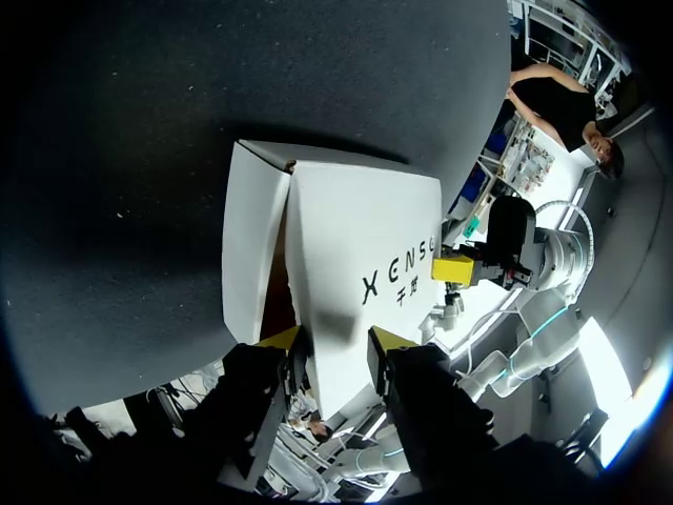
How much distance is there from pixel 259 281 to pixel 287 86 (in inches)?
3.69

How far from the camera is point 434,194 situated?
203 millimetres

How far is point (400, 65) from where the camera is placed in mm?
118

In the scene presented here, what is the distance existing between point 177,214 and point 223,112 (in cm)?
5.1

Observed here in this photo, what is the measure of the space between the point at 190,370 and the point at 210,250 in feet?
0.49

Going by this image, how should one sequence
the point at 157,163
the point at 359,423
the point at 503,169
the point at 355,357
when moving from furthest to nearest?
the point at 359,423, the point at 503,169, the point at 355,357, the point at 157,163

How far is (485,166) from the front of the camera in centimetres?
338.6

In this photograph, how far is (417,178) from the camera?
0.537 ft

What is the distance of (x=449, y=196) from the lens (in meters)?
0.51

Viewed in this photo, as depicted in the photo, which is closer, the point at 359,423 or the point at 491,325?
the point at 491,325

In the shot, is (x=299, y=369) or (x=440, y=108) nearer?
(x=299, y=369)

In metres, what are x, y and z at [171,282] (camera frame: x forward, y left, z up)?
(0.101, 0.096, -0.020)

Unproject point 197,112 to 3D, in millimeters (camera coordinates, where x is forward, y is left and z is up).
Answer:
(63, 56, 54)

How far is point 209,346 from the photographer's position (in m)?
0.16

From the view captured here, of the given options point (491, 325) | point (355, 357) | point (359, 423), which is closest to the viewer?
point (355, 357)

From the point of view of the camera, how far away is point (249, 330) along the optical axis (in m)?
0.12

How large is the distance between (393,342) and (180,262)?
0.12 metres

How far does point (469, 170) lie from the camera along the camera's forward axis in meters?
0.56

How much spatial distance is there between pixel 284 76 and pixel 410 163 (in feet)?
0.61

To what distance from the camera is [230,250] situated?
109 mm

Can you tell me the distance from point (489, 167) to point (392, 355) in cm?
467.1

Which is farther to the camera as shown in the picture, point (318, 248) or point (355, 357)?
point (355, 357)

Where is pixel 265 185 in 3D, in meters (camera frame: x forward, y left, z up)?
(0.080, 0.028, 0.024)
